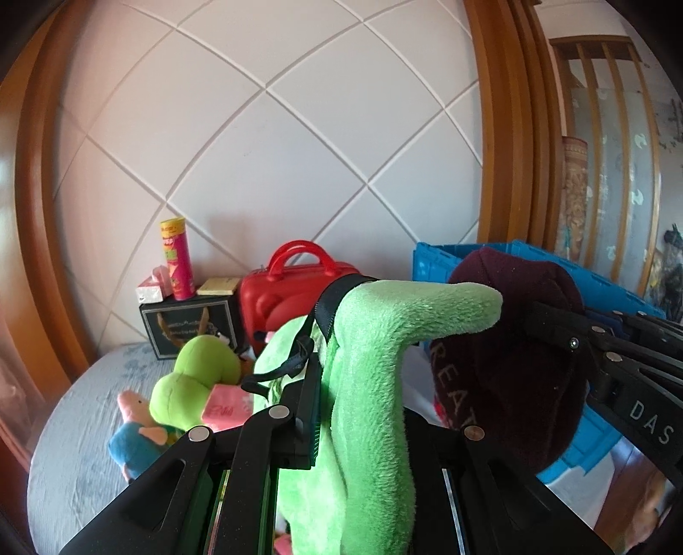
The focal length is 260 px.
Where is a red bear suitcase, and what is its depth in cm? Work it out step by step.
Pixel: (278, 293)
Edge pixels: (242, 322), (327, 253)
Span in pixels = √((327 − 242)² + (322 − 253)²) = 109 px
Actual span ≈ 25.4 cm
Depth = focal length × actual span / span in pixels = 260 × 25.4 / 109 = 60.6 cm
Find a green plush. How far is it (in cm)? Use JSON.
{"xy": [205, 363], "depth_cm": 42.1}
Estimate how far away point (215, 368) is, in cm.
43.2
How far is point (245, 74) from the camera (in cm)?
51.5
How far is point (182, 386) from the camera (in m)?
0.369
